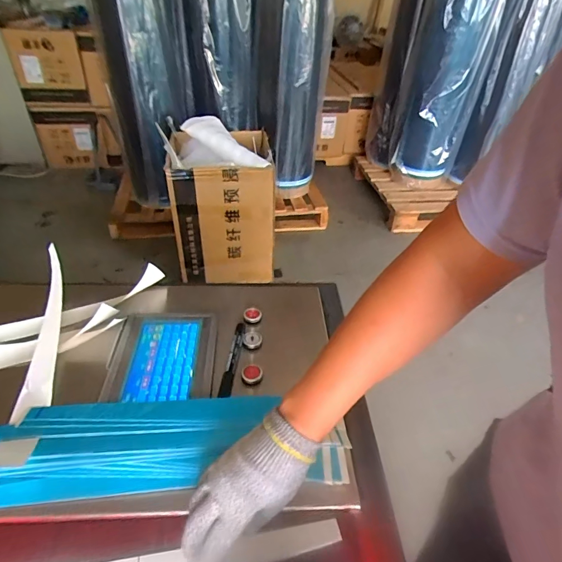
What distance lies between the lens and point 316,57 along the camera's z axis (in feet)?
6.834

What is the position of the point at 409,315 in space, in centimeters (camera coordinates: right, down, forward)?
(11.5, 3.1, 34.9)

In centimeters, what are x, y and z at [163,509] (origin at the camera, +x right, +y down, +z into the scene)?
(-12.6, 24.6, 41.9)

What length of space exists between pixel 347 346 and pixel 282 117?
2044 mm

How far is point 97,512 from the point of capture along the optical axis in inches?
16.35

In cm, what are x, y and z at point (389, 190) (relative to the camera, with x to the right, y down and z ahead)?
(70.4, -58.1, 251.2)

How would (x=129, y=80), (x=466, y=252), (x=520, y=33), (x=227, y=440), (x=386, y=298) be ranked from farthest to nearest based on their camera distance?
(x=520, y=33)
(x=129, y=80)
(x=227, y=440)
(x=386, y=298)
(x=466, y=252)

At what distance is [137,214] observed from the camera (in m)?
2.274

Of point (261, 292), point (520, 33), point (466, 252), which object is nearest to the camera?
point (466, 252)

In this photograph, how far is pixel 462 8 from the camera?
83.05 inches

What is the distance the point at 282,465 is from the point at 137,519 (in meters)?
0.182

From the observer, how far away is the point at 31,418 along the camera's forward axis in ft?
1.609

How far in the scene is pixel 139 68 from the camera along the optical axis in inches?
75.31

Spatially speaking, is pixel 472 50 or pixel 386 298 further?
pixel 472 50

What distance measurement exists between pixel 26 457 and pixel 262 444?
0.281 metres

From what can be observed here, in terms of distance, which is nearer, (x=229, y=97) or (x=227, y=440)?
(x=227, y=440)

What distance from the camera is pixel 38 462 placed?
1.446 ft

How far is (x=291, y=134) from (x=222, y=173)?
931mm

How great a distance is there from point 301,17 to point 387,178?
44.59 inches

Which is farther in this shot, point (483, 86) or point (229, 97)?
point (483, 86)

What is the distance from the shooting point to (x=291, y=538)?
39.9 centimetres

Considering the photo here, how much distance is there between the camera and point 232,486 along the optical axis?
35.3cm

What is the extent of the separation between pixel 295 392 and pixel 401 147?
2.472 meters
